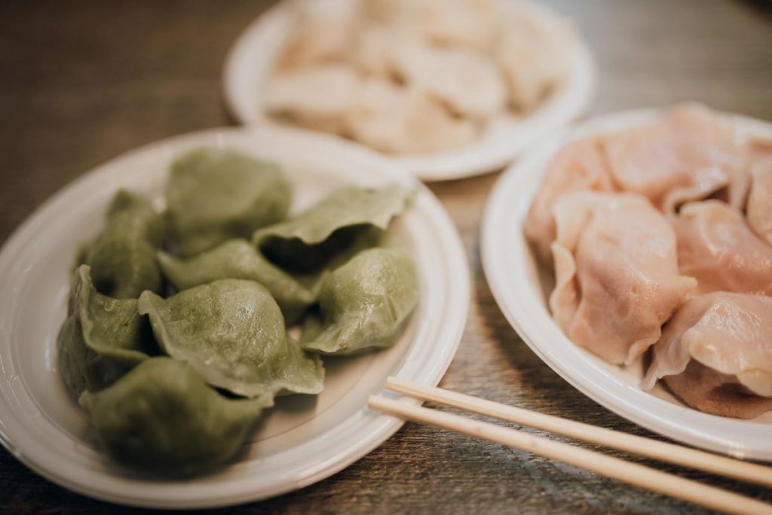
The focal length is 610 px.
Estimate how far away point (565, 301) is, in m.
0.310
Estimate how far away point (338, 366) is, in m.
0.299
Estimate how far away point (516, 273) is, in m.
0.318
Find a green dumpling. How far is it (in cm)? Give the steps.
Position in the image: (170, 419)
Edges: (84, 407), (252, 427)
Size in pixels = √((252 − 84)² + (427 − 407)²) = 169 px
Physical size ≈ 6.5 cm
Depth = focal length × physical size / size in pixels = 610 × 6.5 / 169 = 23.5 cm
